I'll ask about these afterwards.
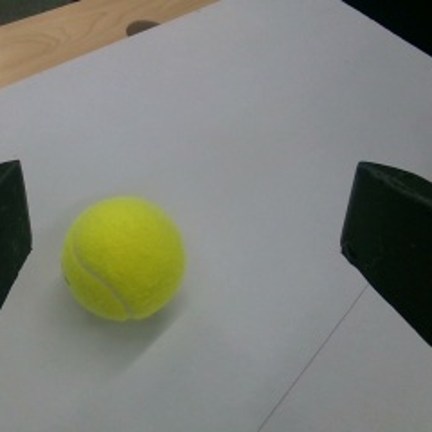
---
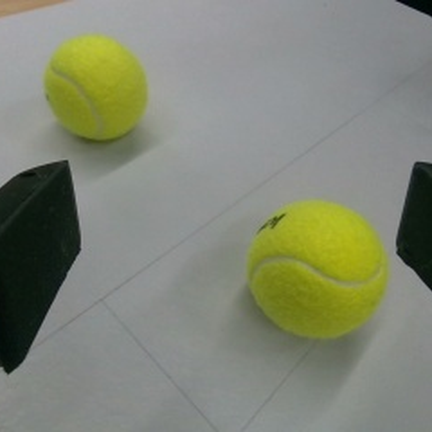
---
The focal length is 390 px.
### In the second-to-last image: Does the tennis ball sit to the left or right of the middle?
left

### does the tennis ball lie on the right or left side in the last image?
right

